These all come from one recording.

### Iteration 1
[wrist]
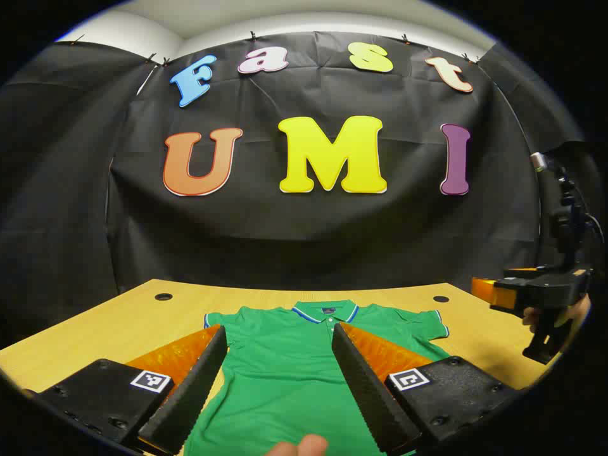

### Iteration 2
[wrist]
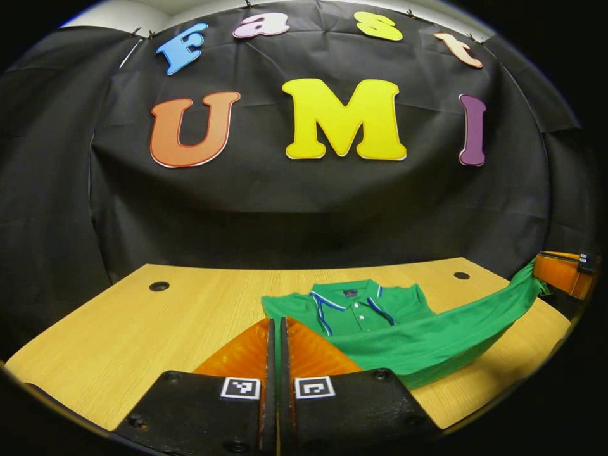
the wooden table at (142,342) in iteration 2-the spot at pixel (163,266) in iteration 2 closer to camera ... The wooden table at (142,342) in iteration 2
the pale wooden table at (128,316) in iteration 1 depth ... 297 millimeters
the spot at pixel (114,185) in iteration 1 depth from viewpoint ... 533 millimeters
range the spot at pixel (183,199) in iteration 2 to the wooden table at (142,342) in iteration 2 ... 465 millimeters
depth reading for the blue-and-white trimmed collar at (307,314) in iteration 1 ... 419 millimeters
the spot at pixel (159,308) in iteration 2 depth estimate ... 306 millimeters
